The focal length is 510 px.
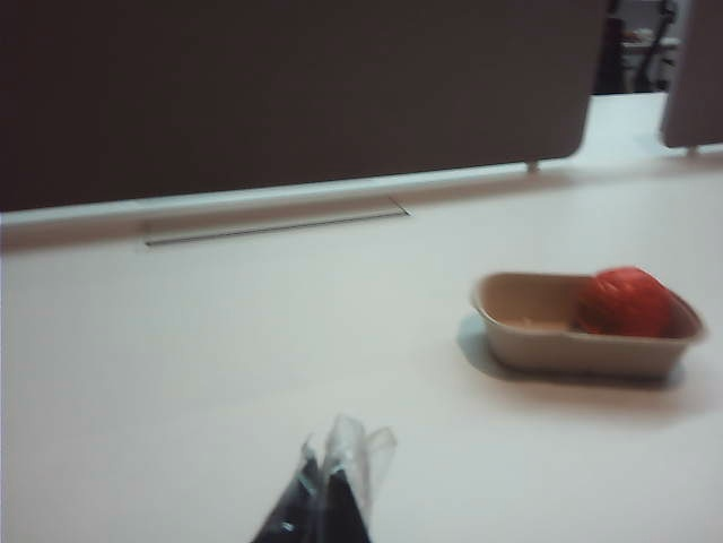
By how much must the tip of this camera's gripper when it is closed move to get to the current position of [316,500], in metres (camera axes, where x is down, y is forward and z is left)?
(0.004, 0.000, 0.001)

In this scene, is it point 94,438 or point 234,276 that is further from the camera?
point 234,276

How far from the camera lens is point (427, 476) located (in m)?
0.348

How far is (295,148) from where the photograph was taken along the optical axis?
0.804m

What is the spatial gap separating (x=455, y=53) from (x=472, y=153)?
0.174m

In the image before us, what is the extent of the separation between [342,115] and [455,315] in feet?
1.369

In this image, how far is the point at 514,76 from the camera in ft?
2.828

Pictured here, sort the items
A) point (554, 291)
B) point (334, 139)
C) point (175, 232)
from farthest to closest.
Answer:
point (334, 139) > point (175, 232) > point (554, 291)

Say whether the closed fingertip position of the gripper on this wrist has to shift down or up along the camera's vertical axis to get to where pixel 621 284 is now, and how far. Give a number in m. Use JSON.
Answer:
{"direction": "up", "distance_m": 0.028}

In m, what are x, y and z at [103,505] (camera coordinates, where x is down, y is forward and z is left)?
(0.147, 0.327, 0.170)

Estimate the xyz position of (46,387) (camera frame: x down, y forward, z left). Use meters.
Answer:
(0.095, 0.429, 0.270)

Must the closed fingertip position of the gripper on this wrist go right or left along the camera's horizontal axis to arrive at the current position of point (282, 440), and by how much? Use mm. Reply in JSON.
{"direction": "left", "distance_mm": 55}

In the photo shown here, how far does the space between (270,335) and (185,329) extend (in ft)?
0.281

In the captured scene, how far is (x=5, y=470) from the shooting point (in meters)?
0.351

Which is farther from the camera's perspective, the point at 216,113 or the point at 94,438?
the point at 216,113

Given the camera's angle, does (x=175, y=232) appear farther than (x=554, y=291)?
Yes

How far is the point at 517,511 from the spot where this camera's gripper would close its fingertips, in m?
0.273

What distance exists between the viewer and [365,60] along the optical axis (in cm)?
77.0

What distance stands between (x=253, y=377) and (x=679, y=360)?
0.352 metres

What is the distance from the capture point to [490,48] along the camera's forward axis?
0.824 meters

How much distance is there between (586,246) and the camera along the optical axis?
2.248ft

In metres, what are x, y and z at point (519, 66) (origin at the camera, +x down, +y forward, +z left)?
(-0.343, 0.856, -0.246)

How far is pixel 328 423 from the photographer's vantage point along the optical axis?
0.391 metres

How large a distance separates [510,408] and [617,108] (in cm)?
149.4

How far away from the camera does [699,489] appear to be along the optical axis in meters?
0.338

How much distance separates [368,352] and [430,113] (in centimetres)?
51.3

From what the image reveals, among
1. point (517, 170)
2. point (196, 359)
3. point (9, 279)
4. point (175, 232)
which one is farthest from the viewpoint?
point (517, 170)
